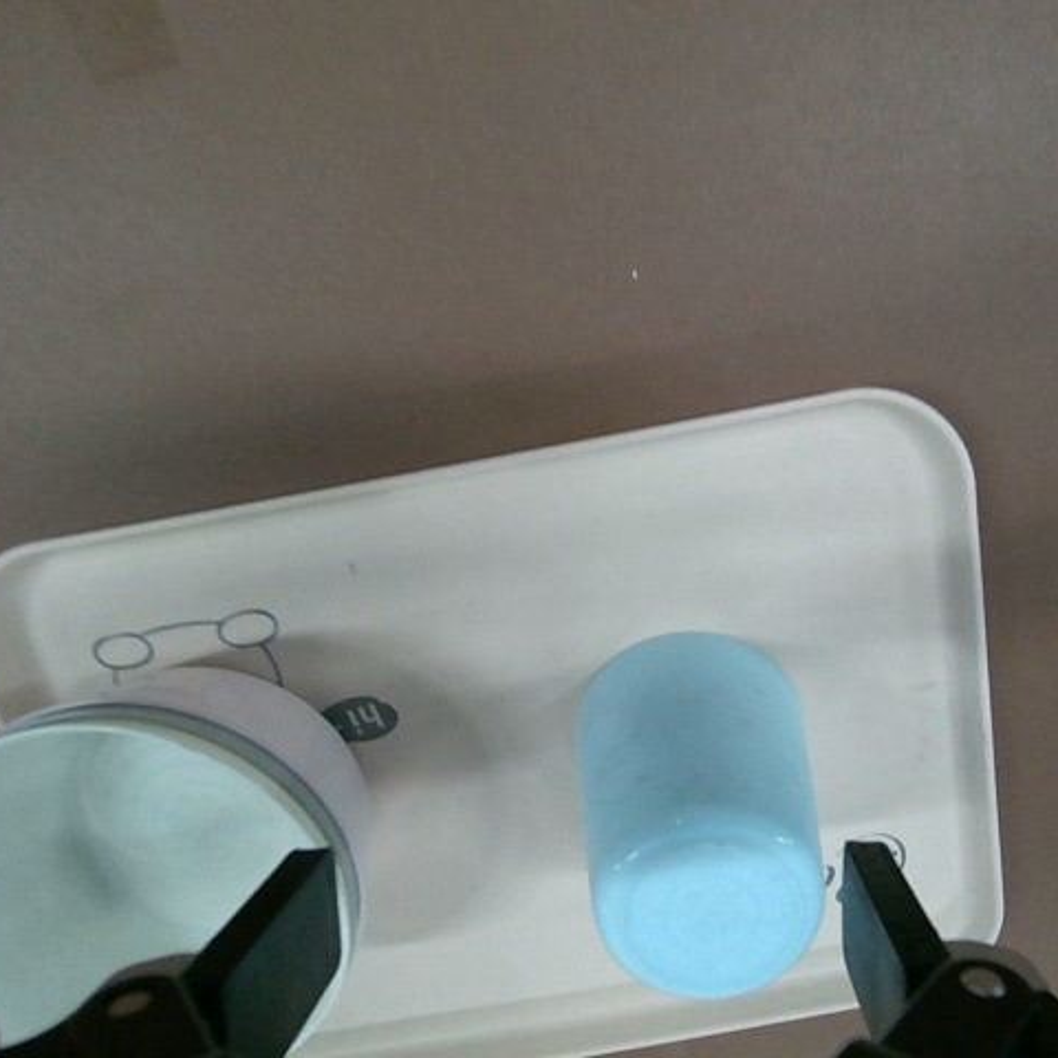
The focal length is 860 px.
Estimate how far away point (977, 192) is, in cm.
23.5
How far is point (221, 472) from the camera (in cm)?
25.1
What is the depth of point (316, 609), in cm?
26.4
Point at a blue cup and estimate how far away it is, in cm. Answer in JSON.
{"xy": [697, 814], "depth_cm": 20.1}
